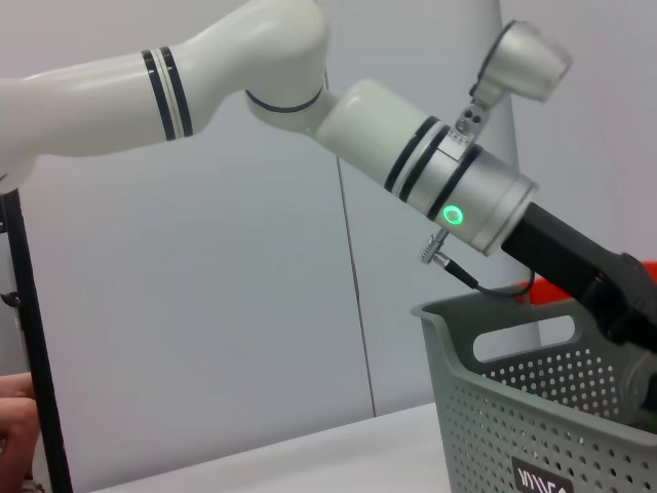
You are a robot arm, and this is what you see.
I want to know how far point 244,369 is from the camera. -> approximately 81 centimetres
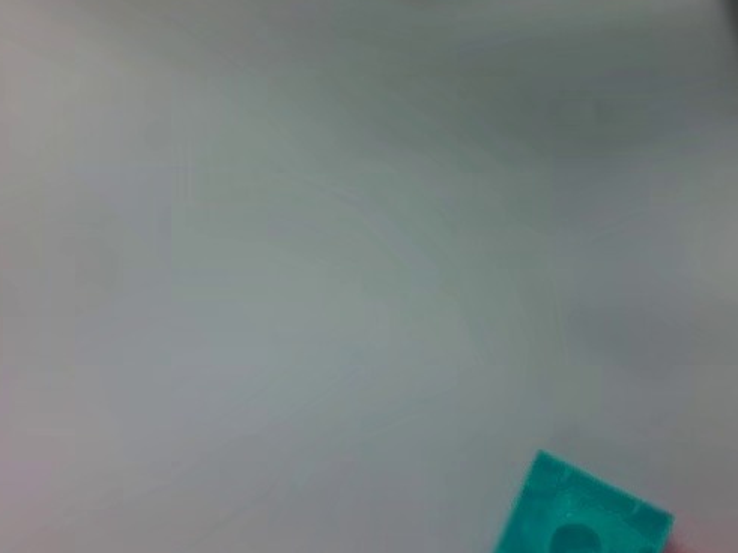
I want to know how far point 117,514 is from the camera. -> approximately 21 centimetres
